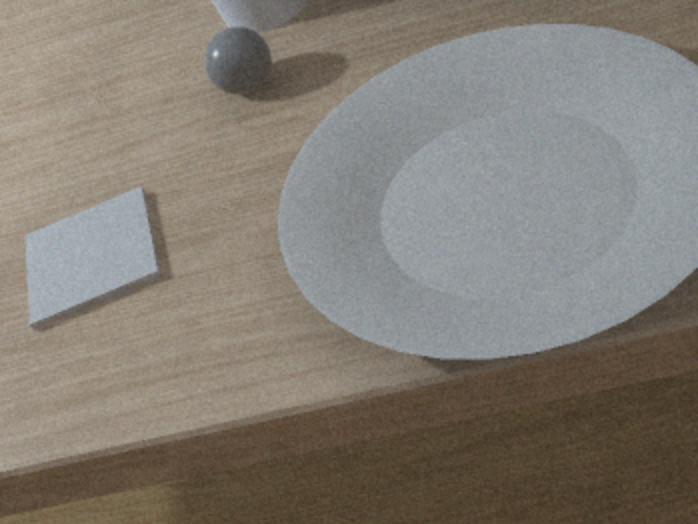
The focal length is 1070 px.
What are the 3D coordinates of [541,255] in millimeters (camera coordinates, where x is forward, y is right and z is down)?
(422, 75, -3)

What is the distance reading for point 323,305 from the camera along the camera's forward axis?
41.4 centimetres

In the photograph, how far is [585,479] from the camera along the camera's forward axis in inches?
51.62

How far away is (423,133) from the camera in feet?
1.60

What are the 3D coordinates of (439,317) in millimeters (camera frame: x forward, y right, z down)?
(407, 34, 21)

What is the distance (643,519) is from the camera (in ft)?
4.13

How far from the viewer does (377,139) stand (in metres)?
0.48

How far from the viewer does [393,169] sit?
478 millimetres

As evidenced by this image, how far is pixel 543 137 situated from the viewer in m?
0.47

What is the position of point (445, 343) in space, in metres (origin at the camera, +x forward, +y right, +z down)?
(0.389, 0.034, 0.029)

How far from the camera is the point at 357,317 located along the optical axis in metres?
0.41

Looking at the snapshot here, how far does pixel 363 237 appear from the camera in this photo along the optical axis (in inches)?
17.79
